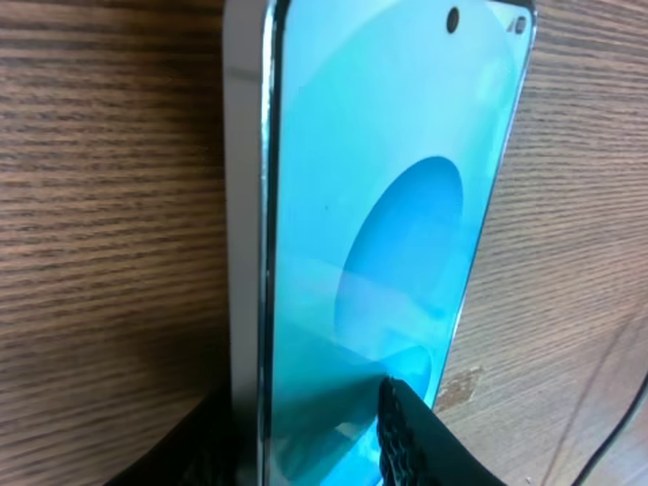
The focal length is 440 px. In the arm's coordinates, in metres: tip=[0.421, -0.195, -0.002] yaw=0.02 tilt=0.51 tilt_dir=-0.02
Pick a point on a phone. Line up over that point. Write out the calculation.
Phone: at (371, 83)
Spot straight below the gripper: (316, 398)
Error right in the picture ~ 0.008 m
Error up in the picture ~ 0.066 m
Picture right, in the arm's axes = (cos(yaw), sin(yaw)) = (cos(0.02), sin(0.02)) = (1.000, 0.020)
Picture up, in the arm's axes = (-sin(yaw), cos(yaw)) = (-0.020, 1.000)
Move = error right * picture right + error up * picture up = 0.008 * (1.000, 0.020) + 0.066 * (-0.020, 1.000) = (0.007, 0.066) m
Goal = tip + move = (0.421, -0.195) + (0.007, 0.066) = (0.428, -0.129) m
Length of the move = sqrt(0.007**2 + 0.066**2) = 0.066 m
Lined up before moving (within 0.02 m)? 0.066 >= 0.02, so no
